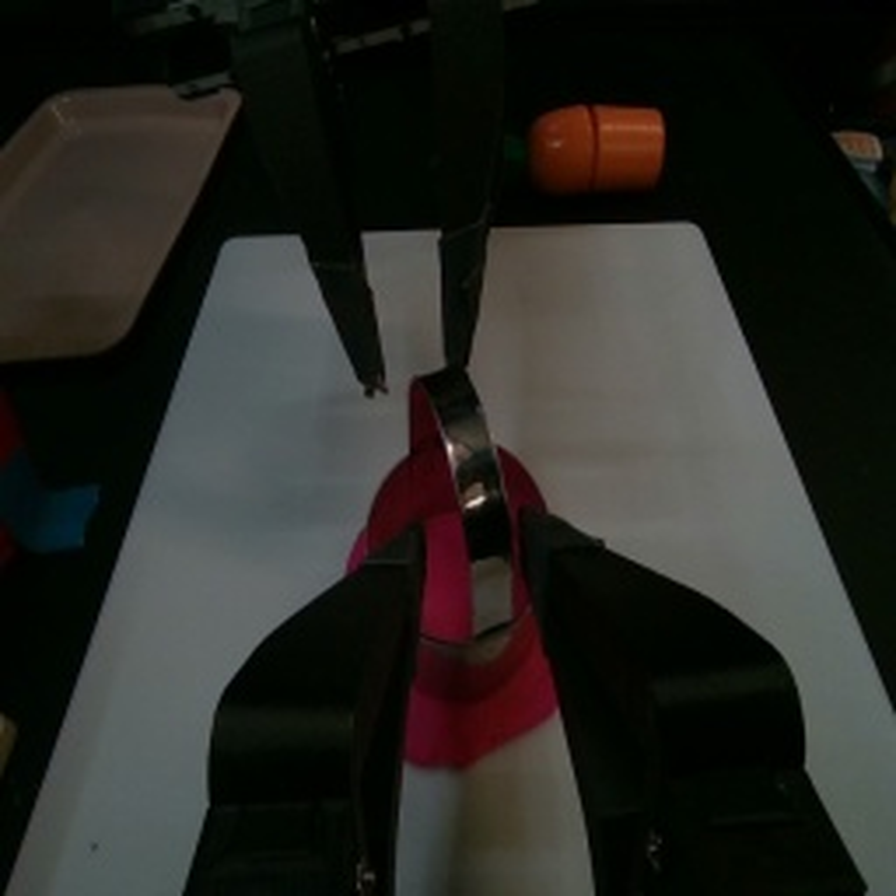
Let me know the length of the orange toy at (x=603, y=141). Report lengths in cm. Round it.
Roughly 7cm
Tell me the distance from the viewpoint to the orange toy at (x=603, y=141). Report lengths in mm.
Roughly 289mm
